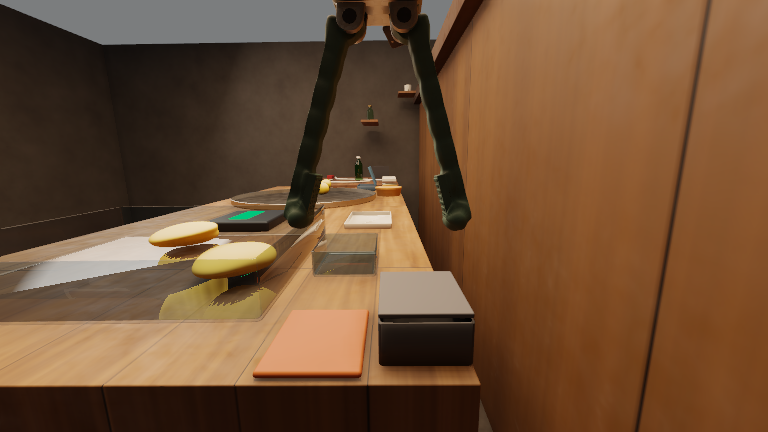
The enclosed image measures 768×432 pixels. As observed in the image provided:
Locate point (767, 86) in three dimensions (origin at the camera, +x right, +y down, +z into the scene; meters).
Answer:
(0.361, -0.122, 0.284)

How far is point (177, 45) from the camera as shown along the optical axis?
124.75 inches

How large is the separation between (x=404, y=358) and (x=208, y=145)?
147.42 inches

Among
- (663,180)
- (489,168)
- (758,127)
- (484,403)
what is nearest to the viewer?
(758,127)

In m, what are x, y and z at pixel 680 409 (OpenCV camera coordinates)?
(0.366, 0.239, 0.372)

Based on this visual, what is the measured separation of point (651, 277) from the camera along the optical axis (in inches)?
16.20

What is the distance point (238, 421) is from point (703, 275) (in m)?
0.529

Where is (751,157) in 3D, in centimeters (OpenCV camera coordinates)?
(36.2, -5.8, 29.7)

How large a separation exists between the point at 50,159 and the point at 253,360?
3722 millimetres

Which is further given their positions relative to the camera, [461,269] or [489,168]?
[461,269]

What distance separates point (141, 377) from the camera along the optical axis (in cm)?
30.6

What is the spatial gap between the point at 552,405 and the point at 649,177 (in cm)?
53.2

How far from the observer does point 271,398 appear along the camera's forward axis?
29.6cm

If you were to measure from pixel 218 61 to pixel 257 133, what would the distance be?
2.688 feet

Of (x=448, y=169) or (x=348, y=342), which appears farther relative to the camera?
(x=348, y=342)

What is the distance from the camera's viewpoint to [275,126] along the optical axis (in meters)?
3.313

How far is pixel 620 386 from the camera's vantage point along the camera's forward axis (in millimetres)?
468

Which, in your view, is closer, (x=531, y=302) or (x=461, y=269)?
(x=531, y=302)

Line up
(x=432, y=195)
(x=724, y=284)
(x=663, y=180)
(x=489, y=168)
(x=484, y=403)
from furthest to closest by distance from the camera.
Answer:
(x=432, y=195) → (x=484, y=403) → (x=489, y=168) → (x=663, y=180) → (x=724, y=284)

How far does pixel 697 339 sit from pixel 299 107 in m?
3.453

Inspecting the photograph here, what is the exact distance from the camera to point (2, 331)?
0.392 metres

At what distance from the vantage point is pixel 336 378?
301 mm

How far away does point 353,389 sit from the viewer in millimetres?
293
